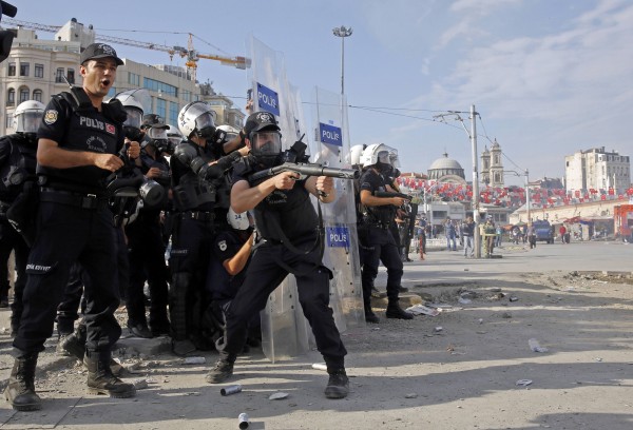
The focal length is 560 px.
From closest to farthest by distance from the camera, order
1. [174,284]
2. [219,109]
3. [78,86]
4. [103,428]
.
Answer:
1. [103,428]
2. [78,86]
3. [174,284]
4. [219,109]

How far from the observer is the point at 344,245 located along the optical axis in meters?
6.15

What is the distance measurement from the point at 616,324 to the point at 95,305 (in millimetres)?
5460

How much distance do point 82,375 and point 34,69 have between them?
59.2 meters

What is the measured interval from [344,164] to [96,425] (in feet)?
13.3

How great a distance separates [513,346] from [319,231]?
2353 mm

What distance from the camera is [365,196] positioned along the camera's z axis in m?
6.55

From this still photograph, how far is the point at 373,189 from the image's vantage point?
670cm

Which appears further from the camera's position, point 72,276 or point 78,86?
point 72,276

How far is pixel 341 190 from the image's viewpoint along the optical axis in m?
6.27

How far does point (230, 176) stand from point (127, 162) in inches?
34.8

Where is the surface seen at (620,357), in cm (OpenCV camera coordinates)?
(249, 117, 456)

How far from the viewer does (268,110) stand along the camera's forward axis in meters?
5.04

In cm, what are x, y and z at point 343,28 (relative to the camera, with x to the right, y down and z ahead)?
(187, -1296, 3878)

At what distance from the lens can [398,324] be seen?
6363 millimetres

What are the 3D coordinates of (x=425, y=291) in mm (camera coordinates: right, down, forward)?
(1722, 1206, 8789)

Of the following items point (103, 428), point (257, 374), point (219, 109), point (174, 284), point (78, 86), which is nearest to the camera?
point (103, 428)

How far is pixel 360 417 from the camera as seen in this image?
313 centimetres

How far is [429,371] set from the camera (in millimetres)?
4199

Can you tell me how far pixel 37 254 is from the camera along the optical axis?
11.0 ft

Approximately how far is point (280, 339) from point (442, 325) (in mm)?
2328

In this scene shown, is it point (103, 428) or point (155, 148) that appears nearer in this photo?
point (103, 428)

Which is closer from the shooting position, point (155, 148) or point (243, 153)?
point (243, 153)
